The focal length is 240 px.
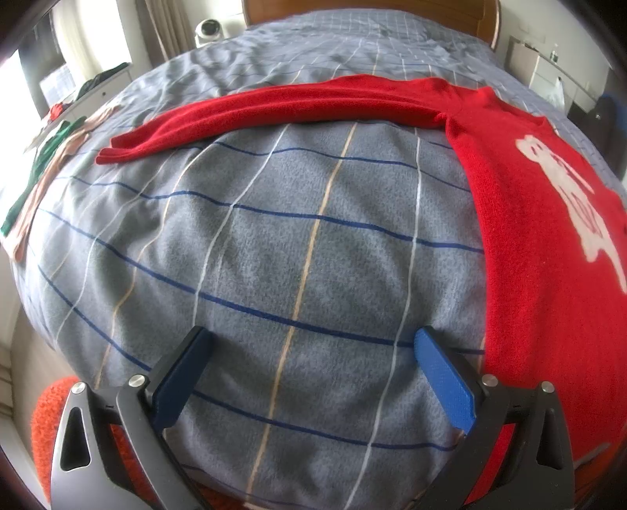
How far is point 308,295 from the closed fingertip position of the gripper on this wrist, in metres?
0.038

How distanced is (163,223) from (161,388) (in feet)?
0.306

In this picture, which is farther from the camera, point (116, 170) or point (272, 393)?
point (116, 170)

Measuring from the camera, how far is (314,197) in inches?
4.75

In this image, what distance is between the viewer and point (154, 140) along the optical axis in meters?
0.158

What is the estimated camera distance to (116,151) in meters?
0.162

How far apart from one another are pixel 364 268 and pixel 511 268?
0.077 metres

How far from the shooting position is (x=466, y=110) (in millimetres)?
182

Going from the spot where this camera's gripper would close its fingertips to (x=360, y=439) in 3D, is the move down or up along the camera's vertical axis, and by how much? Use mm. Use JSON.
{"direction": "down", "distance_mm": 38}

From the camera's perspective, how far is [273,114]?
15.3 cm

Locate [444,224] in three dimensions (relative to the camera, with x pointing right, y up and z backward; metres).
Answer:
(0.068, 0.019, -0.109)

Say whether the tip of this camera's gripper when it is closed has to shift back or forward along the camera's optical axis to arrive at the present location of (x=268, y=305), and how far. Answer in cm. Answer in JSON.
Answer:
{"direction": "back", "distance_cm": 3.2}

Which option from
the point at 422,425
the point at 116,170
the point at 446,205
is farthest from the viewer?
the point at 116,170

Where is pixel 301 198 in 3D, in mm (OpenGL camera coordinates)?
(-5, 32, -121)

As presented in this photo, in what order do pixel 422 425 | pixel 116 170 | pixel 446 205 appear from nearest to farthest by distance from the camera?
pixel 422 425, pixel 446 205, pixel 116 170

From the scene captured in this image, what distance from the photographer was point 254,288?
0.101 meters

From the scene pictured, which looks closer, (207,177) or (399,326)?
(399,326)

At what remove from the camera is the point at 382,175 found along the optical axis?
127mm

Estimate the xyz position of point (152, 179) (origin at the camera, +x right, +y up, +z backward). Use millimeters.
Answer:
(-116, 59, -142)

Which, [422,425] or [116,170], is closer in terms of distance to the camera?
[422,425]

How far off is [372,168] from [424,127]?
0.084 metres

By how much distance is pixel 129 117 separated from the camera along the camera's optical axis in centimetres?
23.4

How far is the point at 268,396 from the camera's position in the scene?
0.284ft

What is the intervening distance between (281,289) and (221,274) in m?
0.029

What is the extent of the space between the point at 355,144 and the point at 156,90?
1.416 feet

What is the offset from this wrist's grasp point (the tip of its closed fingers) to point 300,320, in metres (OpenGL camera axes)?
(-0.004, 0.011, 0.035)
